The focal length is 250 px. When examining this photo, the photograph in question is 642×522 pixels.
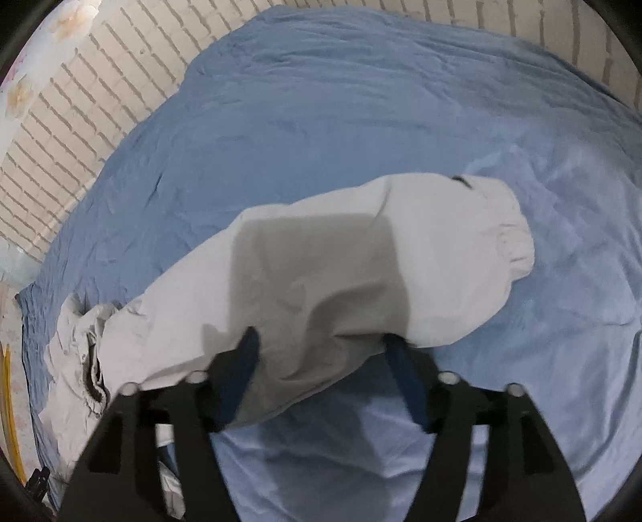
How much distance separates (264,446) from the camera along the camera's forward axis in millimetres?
141

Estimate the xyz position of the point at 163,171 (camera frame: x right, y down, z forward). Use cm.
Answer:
(-29.7, -17.6, 37.5)

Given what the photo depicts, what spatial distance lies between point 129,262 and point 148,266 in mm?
68

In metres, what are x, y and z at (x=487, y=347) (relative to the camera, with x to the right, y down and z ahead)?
(0.100, 0.050, 0.120)

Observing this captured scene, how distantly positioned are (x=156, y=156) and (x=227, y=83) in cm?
25.5

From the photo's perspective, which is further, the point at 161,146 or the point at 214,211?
the point at 161,146

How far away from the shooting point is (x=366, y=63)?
0.322 metres

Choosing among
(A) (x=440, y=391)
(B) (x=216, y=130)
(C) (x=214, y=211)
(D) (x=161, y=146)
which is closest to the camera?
(A) (x=440, y=391)

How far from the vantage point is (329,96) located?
29.6 cm

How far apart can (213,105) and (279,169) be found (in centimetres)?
36.1

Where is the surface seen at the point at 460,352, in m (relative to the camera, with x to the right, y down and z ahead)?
(0.084, 0.053, 0.126)

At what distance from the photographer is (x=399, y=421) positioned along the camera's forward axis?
0.122 m

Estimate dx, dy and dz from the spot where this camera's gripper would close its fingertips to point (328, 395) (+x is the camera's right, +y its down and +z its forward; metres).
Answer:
(0.003, 0.047, 0.015)

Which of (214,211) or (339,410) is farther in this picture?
(214,211)

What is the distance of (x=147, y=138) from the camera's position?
54.3cm

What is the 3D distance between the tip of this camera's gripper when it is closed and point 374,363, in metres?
0.043

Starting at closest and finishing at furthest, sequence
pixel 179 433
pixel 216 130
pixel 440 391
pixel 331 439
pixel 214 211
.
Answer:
pixel 179 433
pixel 440 391
pixel 331 439
pixel 214 211
pixel 216 130

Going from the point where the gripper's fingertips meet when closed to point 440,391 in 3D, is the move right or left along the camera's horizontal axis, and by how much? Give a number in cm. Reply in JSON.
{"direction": "right", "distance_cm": 3.8}

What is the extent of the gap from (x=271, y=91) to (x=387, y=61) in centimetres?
21.3

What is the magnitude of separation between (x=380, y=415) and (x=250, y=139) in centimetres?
34.9

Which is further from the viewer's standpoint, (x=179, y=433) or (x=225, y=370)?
(x=225, y=370)

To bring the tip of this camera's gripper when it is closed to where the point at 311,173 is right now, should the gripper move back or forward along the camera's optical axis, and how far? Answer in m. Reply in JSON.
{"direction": "forward", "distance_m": 0.105}

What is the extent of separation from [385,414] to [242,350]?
0.320 feet

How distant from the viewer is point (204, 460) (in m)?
0.039

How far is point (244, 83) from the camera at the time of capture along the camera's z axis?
424mm

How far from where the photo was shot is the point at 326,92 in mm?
304

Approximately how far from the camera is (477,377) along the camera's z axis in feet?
0.377
